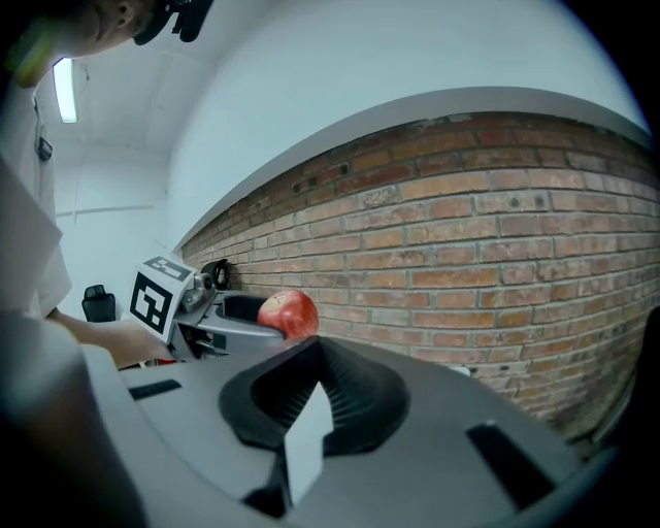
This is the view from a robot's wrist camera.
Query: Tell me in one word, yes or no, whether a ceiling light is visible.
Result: Yes
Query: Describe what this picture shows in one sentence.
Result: A fisheye view from a gripper shows a round red object beside another gripper device with a black-and-white marker cube, in front of a brick wall in a white room.
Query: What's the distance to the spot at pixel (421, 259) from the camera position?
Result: Around 14.5 in.
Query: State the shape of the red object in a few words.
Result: Round, like a ball
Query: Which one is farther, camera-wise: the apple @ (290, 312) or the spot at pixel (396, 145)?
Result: The spot at pixel (396, 145).
